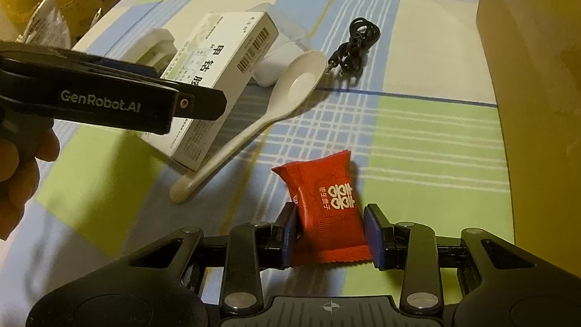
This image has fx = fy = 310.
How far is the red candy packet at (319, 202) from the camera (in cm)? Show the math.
Real size ≈ 4.9 cm
Opposite edges: (311, 160), (331, 262)
Size in the image = √((331 − 311)² + (262 − 160)²) = 104 px
Distance from the camera = focal length × real size ÷ size in the image = 310 × 4.9 ÷ 104 = 14.6 cm
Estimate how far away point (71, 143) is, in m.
0.235
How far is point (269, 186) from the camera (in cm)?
19.1
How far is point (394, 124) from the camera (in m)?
0.214
